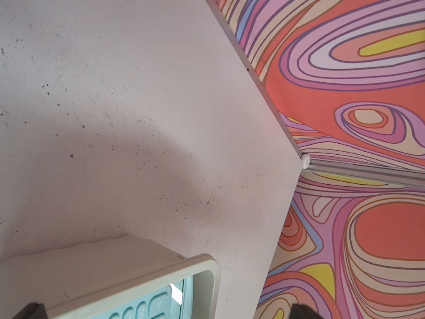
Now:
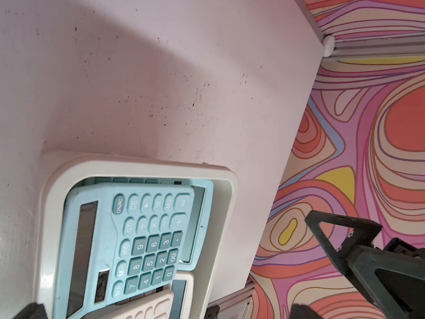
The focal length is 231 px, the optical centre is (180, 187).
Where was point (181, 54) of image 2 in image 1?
[204, 164]
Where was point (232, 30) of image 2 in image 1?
[240, 149]
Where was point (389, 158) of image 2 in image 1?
[361, 261]
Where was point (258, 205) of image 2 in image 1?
[250, 293]
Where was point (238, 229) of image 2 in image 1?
[231, 317]
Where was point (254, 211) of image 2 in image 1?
[245, 299]
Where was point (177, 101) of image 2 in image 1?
[196, 199]
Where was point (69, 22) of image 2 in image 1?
[133, 141]
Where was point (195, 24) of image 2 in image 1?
[216, 144]
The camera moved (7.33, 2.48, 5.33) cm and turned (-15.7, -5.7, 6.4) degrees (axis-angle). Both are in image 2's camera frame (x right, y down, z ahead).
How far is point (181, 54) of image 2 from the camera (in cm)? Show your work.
In image 1: (204, 164)
Lens distortion: small, but non-square pixels can throw off triangulation
Depth by eye ≈ 34.4 cm
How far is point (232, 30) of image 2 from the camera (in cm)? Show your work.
In image 1: (240, 149)
Lens distortion: small, but non-square pixels can throw off triangulation
Depth by eye ≈ 39.2 cm
